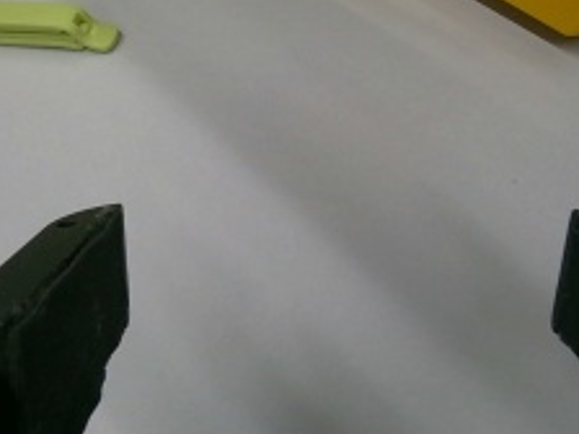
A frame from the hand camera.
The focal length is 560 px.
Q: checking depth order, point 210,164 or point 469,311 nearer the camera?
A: point 469,311
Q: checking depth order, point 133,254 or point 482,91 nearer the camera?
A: point 133,254
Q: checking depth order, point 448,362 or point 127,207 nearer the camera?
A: point 448,362
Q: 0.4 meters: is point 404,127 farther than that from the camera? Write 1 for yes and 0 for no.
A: 0
